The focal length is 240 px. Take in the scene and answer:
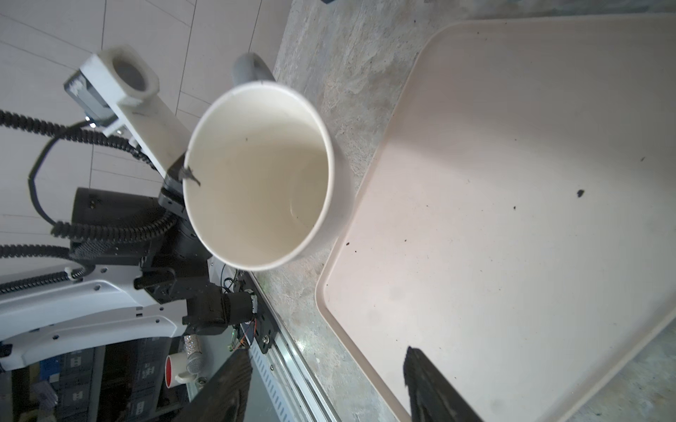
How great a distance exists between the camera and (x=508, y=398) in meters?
0.206

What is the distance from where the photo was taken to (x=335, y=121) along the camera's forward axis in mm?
398

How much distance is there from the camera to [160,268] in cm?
25.6

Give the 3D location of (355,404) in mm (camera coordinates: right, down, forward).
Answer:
(41, 227, 325)

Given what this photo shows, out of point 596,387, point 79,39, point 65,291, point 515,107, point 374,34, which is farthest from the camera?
point 79,39

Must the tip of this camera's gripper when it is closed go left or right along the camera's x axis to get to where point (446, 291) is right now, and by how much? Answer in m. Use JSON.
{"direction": "right", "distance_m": 0.129}

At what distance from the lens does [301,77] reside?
1.580 feet

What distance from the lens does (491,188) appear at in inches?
8.96

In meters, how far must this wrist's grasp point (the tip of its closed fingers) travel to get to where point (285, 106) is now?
0.113

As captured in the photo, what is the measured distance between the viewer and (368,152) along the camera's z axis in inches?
13.50

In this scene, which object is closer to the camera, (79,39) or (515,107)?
(515,107)

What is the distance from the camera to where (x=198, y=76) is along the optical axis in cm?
54.8

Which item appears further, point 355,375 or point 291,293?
point 291,293

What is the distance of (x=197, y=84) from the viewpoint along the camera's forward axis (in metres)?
0.555

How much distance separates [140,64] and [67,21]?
1.488ft

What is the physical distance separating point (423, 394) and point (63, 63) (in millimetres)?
705

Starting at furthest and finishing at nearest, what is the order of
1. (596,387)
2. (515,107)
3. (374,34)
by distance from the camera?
(374,34)
(515,107)
(596,387)

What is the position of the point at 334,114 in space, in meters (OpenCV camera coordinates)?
(0.015, -0.179, 0.401)

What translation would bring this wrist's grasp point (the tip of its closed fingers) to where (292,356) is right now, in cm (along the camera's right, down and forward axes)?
(-5.9, 16.7, 33.4)

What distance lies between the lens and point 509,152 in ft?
0.720

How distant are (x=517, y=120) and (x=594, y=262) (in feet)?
0.413

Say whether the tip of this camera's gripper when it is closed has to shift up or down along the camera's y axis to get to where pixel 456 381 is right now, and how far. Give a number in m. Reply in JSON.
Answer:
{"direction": "down", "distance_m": 0.094}

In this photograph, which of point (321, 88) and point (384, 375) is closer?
point (384, 375)

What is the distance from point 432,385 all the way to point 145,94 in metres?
0.236

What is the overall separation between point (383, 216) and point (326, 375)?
24.5 centimetres

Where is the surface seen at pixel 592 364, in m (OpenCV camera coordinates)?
(0.196, 0.094, 0.173)

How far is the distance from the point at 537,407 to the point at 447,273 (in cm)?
11.6
